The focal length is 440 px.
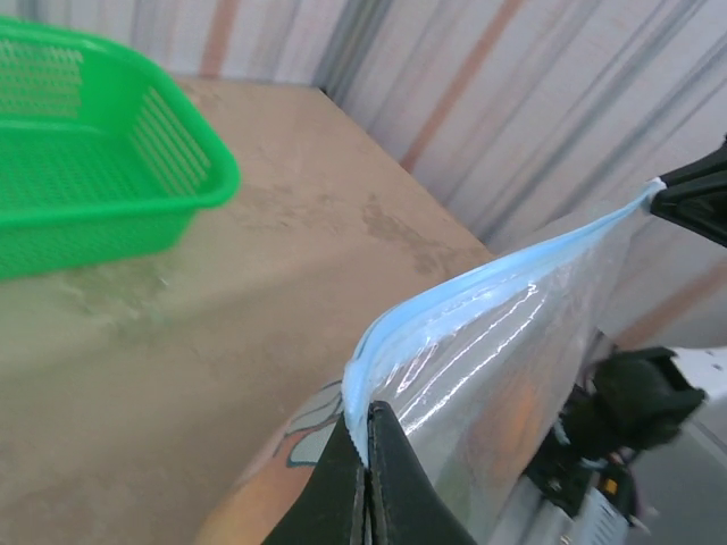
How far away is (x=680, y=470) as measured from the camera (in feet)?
2.042

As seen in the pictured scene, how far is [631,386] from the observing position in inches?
17.28

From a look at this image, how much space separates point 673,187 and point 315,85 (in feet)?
2.786

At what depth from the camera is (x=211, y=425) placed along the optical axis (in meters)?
0.340

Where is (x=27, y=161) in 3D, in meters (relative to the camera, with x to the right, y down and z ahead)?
(-0.320, -0.104, 0.423)

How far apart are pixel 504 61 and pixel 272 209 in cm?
50.3

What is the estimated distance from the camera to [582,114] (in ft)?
2.331

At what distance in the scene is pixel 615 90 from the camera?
0.675m

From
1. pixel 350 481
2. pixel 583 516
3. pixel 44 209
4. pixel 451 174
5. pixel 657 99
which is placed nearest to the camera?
pixel 350 481

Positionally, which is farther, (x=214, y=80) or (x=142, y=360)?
(x=214, y=80)

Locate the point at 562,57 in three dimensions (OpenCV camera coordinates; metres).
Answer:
(0.329, -0.342, 0.707)

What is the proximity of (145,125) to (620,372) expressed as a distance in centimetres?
56.8

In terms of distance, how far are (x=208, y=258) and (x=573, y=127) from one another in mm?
615

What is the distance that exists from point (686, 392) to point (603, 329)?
0.369m

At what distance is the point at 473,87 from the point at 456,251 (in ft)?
1.046

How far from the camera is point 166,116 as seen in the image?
1.512 ft

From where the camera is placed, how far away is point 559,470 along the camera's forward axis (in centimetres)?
46.9

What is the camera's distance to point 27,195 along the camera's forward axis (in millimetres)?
397

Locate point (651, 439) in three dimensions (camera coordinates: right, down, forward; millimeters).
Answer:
(293, 171, 438)

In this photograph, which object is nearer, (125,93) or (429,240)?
(125,93)

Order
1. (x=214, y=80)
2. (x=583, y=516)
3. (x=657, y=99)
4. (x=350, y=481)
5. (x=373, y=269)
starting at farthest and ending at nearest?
(x=214, y=80)
(x=657, y=99)
(x=373, y=269)
(x=583, y=516)
(x=350, y=481)

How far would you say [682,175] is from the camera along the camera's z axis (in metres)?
0.260

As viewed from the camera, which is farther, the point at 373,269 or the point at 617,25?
the point at 617,25
